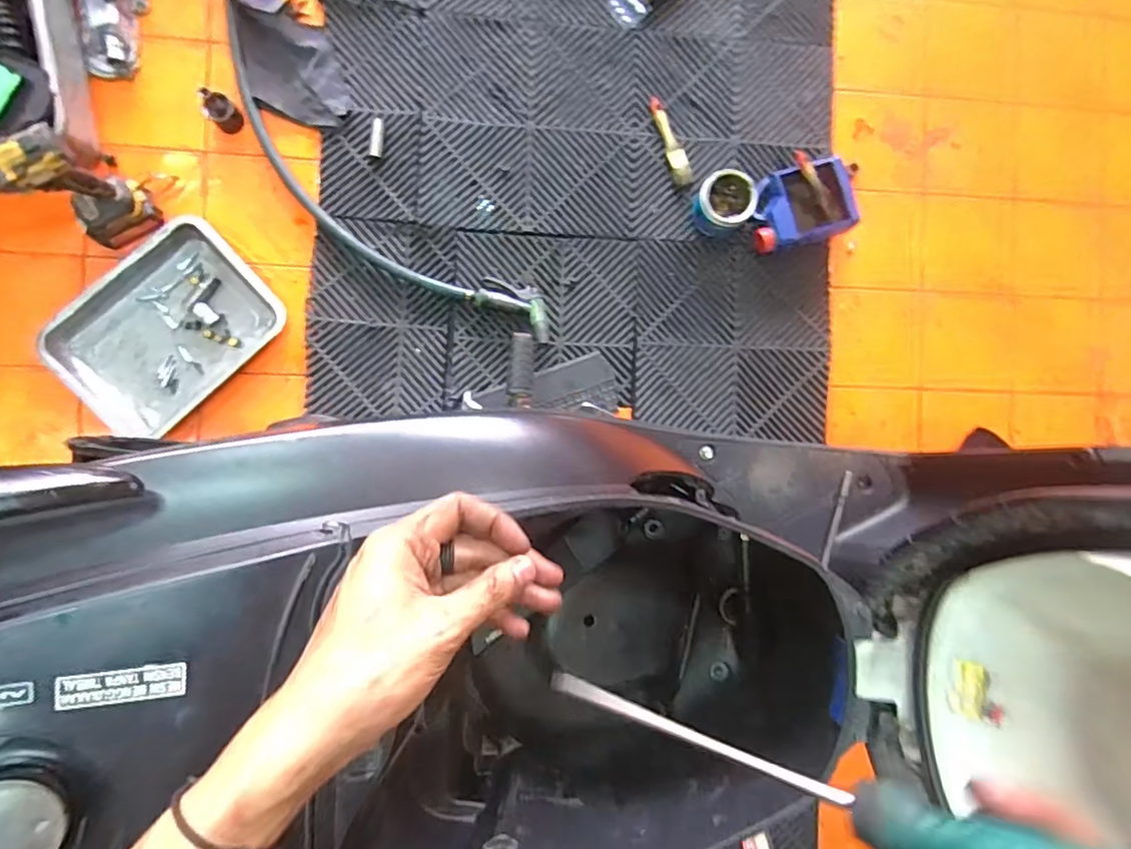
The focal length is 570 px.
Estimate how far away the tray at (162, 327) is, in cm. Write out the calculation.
Edge pixels: (82, 402), (242, 259)
True span across the view ~ 38.7 cm
Apparent span = sqrt((242 - 82)**2 + (402 - 259)**2) = 215 px
Depth = focal length * true span / apparent span = 570 * 38.7 / 215 = 102.6 cm
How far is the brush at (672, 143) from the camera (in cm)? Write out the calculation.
Edge pixels: (656, 96), (686, 186)
True span across the view ~ 18.7 cm
Apparent span = sqrt((686 - 656)**2 + (186 - 96)**2) = 95 px
Depth = focal length * true span / apparent span = 570 * 18.7 / 95 = 112.2 cm
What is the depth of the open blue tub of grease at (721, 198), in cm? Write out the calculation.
Edge pixels: (724, 168), (724, 234)
True span across the view ~ 12.7 cm
Apparent span = 234 - 168 = 66 px
Depth = focal length * true span / apparent span = 570 * 12.7 / 66 = 109.7 cm
